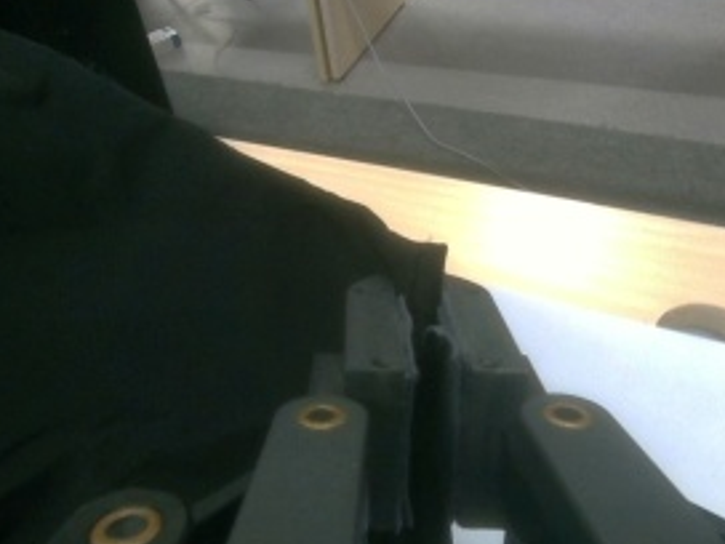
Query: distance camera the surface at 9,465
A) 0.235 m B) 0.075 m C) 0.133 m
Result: C
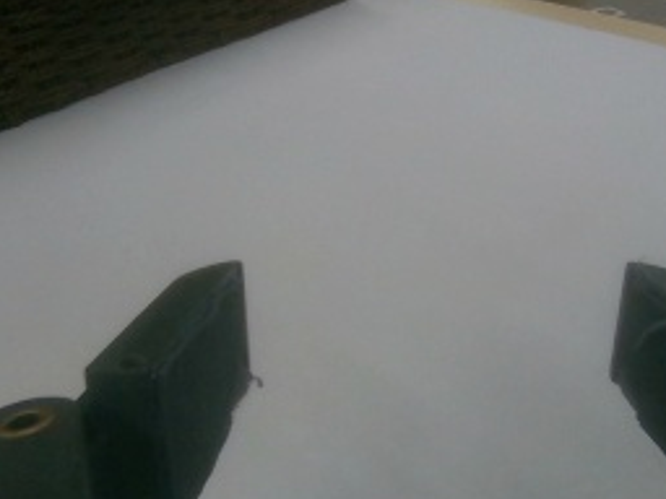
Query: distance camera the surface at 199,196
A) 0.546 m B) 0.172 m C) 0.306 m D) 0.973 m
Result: C
